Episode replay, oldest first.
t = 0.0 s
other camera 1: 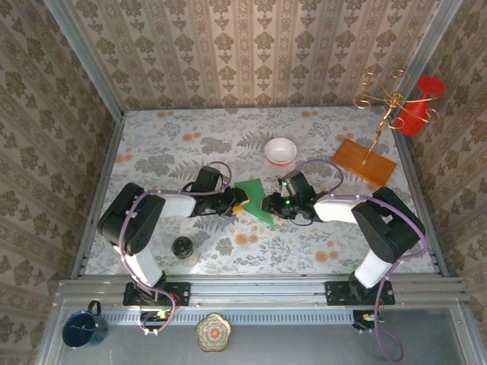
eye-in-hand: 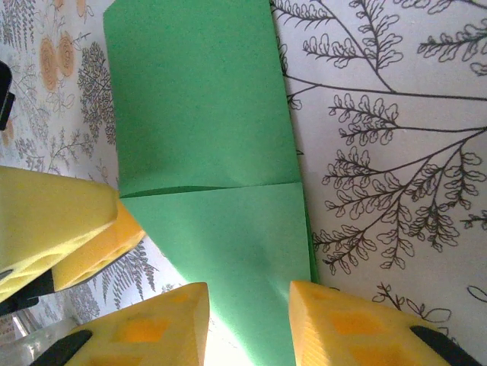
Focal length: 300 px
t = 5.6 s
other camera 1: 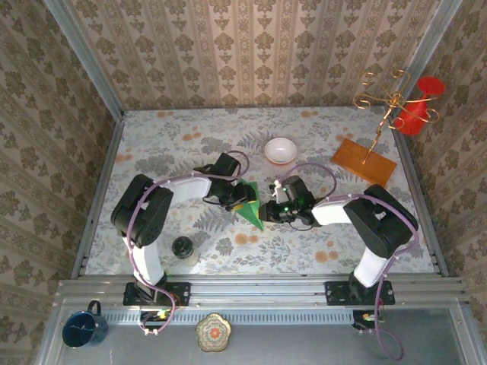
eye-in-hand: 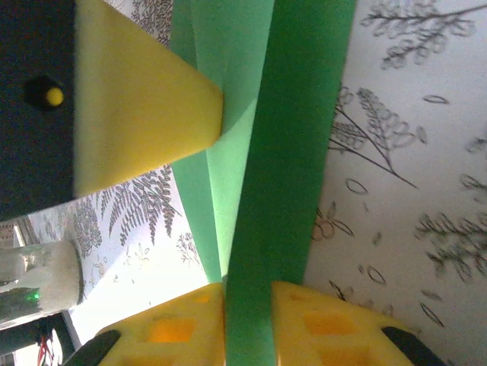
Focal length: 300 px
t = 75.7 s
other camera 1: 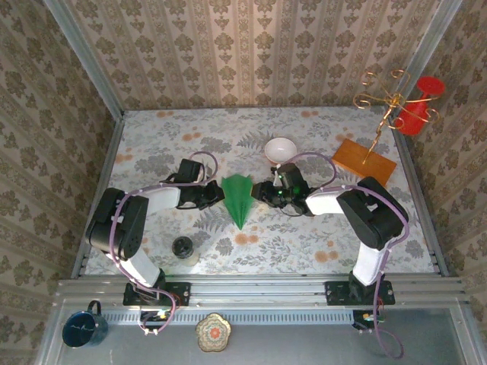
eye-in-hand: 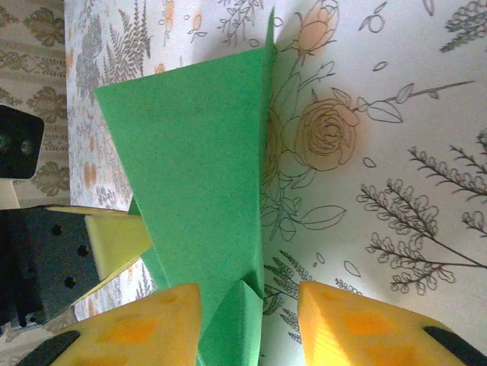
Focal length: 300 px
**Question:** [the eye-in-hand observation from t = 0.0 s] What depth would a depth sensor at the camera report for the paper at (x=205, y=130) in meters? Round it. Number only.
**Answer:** 0.12

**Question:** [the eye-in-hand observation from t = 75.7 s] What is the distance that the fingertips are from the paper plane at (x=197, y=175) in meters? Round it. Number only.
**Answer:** 0.05

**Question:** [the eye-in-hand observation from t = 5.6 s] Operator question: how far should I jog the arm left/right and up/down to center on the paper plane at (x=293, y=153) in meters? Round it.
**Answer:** right 0.01 and up 0.04

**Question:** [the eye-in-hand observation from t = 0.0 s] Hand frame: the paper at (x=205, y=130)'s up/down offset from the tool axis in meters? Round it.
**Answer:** up 0.04

